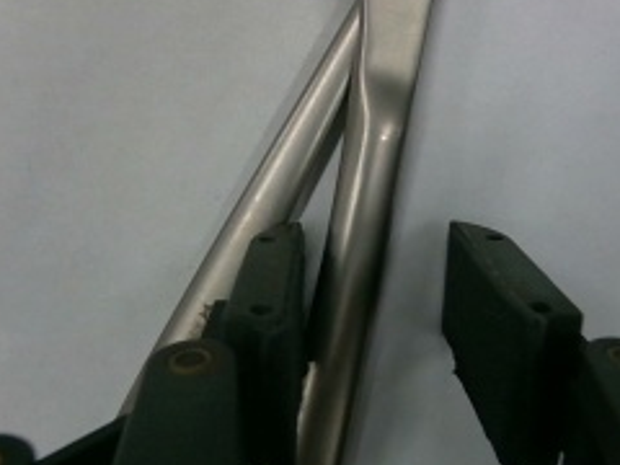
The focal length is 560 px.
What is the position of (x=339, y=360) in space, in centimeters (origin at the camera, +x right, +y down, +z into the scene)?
(0.6, 2.4, 10.7)

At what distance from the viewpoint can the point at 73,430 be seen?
0.385 ft

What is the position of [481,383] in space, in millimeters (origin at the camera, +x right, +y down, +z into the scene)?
(25, 22, 80)

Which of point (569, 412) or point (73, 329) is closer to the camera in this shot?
point (569, 412)

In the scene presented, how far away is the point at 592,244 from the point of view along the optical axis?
10.8cm

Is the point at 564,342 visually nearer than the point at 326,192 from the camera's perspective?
Yes

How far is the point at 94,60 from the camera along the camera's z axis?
111mm

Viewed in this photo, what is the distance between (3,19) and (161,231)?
0.169 feet

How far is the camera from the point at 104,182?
0.113 meters

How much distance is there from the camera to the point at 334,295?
0.106 m

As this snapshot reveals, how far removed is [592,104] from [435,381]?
6.2 cm

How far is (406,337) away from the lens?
0.112 m

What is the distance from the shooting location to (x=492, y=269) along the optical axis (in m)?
0.078

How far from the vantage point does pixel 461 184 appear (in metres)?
0.109

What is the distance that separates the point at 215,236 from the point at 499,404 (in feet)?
0.205

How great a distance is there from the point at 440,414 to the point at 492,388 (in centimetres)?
4.0

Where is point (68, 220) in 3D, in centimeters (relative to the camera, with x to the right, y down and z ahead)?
(-4.8, -0.2, 11.4)

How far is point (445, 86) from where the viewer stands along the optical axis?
4.22 inches

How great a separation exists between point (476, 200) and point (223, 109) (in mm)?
53

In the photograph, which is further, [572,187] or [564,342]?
[572,187]

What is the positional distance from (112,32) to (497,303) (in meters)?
0.088
